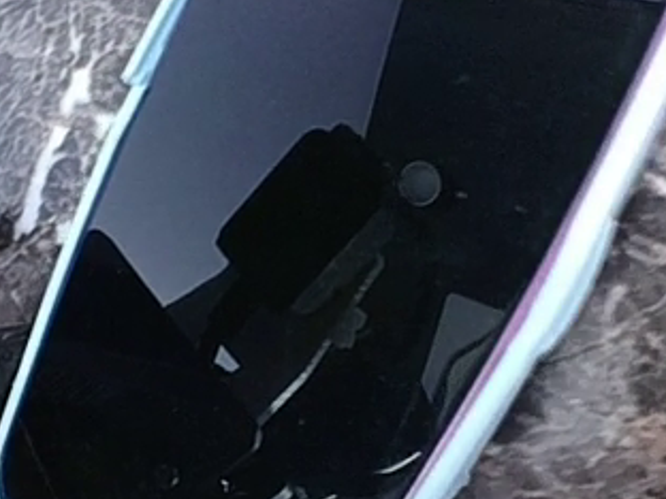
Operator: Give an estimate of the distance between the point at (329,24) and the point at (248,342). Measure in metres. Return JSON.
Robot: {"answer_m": 0.046}
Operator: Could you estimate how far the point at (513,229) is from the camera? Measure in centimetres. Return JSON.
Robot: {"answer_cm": 8.8}
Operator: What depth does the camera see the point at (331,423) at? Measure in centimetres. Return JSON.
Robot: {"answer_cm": 9.7}
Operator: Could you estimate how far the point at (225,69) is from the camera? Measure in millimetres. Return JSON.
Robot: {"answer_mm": 107}
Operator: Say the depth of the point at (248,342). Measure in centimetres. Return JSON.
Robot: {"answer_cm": 10.3}
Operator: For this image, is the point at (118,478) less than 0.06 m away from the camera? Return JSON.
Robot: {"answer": false}
